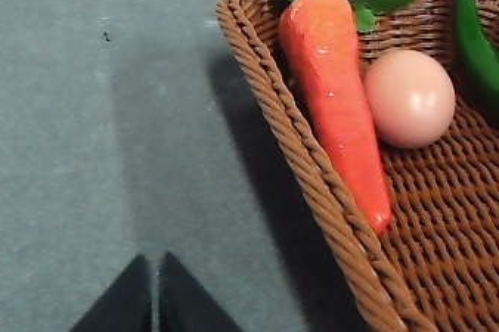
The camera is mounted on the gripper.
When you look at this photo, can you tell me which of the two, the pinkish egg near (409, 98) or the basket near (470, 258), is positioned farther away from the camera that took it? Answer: The pinkish egg.
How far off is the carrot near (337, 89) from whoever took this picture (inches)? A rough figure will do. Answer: 13 in.
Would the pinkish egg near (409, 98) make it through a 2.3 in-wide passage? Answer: Yep.
